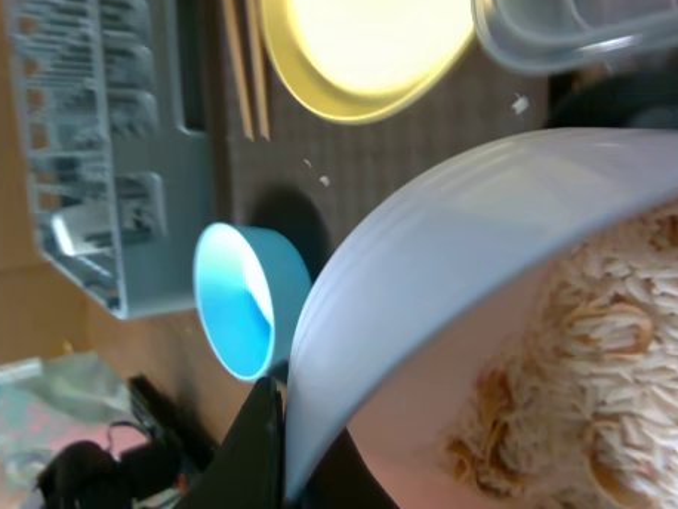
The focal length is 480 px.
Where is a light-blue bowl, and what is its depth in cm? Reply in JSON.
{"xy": [236, 323], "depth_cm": 41.1}
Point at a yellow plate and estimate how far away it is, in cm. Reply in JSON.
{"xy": [367, 34], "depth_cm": 27.1}
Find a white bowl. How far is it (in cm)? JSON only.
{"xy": [416, 304], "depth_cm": 6.6}
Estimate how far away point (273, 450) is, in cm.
6.6
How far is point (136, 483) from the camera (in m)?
0.551
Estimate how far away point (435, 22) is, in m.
0.232
